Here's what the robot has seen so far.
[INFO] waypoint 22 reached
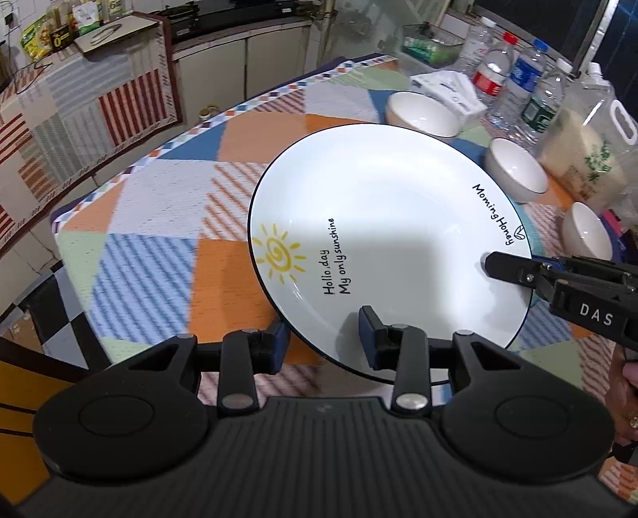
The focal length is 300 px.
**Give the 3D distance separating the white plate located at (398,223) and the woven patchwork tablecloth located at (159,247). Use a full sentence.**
The distance separating the white plate located at (398,223) and the woven patchwork tablecloth located at (159,247) is roughly 246 millimeters.

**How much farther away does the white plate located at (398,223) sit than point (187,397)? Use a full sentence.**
The white plate located at (398,223) is farther from the camera than point (187,397) by 145 millimeters.

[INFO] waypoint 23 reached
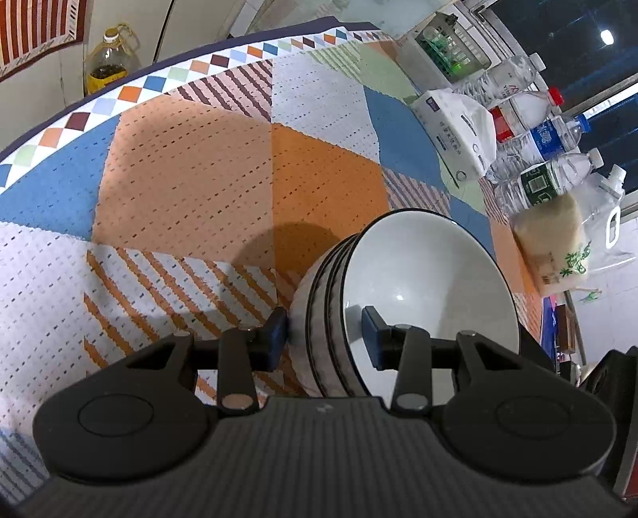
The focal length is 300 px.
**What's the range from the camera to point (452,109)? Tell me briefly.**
Point (452,109) has a depth from the camera of 346 millimeters.

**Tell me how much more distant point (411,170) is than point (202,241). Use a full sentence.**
Along the optical axis, point (411,170) is offset behind point (202,241) by 152 millimeters.

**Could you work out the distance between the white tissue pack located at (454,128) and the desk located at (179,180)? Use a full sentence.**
The white tissue pack located at (454,128) and the desk located at (179,180) sit about 332 millimeters from each other.

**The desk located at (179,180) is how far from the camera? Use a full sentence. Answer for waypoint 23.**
In camera coordinates, the desk located at (179,180) has a depth of 174 millimeters.

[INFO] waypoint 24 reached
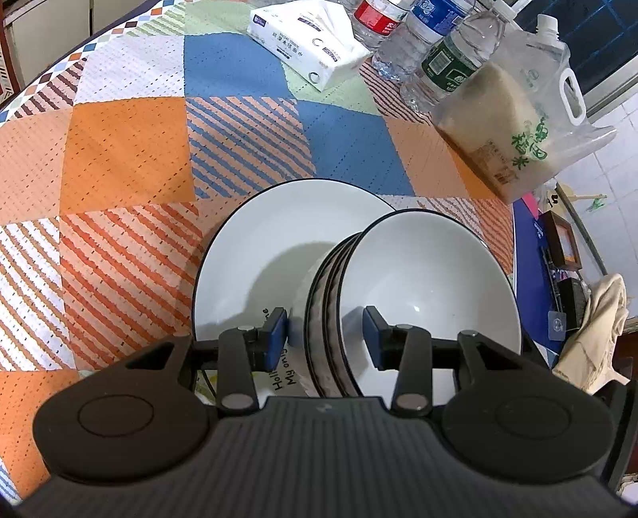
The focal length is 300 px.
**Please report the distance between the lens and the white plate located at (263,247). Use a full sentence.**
The camera's distance to the white plate located at (263,247) comes out to 185 millimeters.

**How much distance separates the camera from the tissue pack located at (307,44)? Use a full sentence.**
Looking through the camera, the tissue pack located at (307,44) is about 281 millimeters away.

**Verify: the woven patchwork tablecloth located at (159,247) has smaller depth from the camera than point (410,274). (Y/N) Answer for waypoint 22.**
N

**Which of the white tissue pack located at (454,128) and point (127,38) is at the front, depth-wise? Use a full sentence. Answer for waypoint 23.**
Between the white tissue pack located at (454,128) and point (127,38), the lens is nearest to the white tissue pack located at (454,128).

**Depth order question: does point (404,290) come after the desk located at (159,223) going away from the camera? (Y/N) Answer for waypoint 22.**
N

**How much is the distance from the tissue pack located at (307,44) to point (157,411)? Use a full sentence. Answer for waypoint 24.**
The distance from the tissue pack located at (307,44) to point (157,411) is 351 millimeters.

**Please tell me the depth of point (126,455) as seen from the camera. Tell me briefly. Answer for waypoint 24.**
Point (126,455) lies at roughly 37 millimeters from the camera.

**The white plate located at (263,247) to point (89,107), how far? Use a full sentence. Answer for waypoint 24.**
From the white plate located at (263,247) to point (89,107) it is 234 millimeters.

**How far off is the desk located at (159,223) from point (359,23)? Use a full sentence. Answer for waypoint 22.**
distance from point (359,23) to the desk located at (159,223) is roughly 1220 millimeters

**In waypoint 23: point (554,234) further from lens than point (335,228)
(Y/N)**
Y

